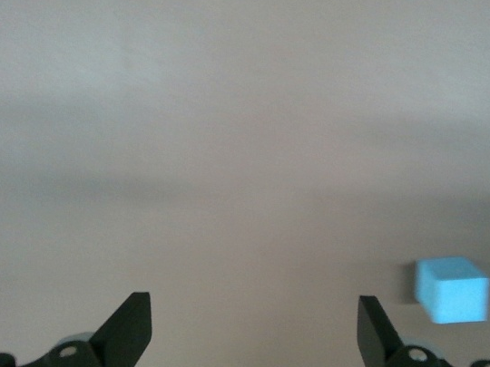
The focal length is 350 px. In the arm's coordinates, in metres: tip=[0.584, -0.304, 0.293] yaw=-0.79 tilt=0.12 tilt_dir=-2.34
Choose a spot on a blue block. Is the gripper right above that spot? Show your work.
Blue block: at (452, 289)
Where the gripper would land: (268, 184)
Gap right in the image ≈ 0.218 m
Gap up in the image ≈ -0.119 m
Image right, in the arm's axes = (cos(yaw), sin(yaw)) = (cos(-0.79), sin(-0.79)) = (0.704, -0.710)
Image up, in the arm's axes = (-sin(yaw), cos(yaw)) = (0.710, 0.704)
Move = gap right × image right + gap up × image up = 0.218 × (0.704, -0.710) + (-0.119) × (0.710, 0.704) = (0.069, -0.239) m
Goal = tip + move = (0.584, -0.304) + (0.069, -0.239) = (0.653, -0.543) m
Distance to move = √(0.069² + (-0.239)²) = 0.249 m
Lined up (within 0.02 m)? 0.249 ≥ 0.02, so no
